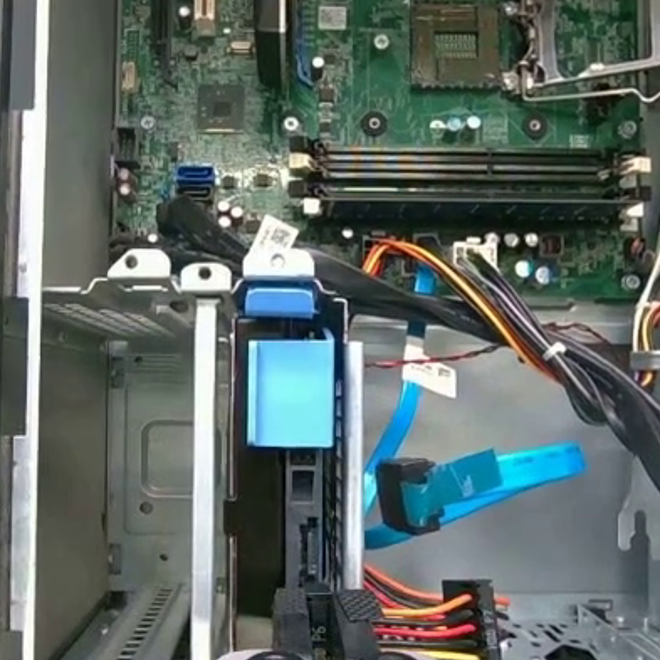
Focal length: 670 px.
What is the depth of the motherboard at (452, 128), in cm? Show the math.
Physical size ≈ 24.1 cm
Opposite edges: (118, 128), (642, 128)
Size in the image = 642 − 118 = 524 px
Depth = focal length × physical size / size in the image = 670 × 24.1 / 524 = 30.8 cm
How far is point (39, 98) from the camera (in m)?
0.157
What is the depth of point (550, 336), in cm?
24.8
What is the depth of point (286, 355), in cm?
16.3
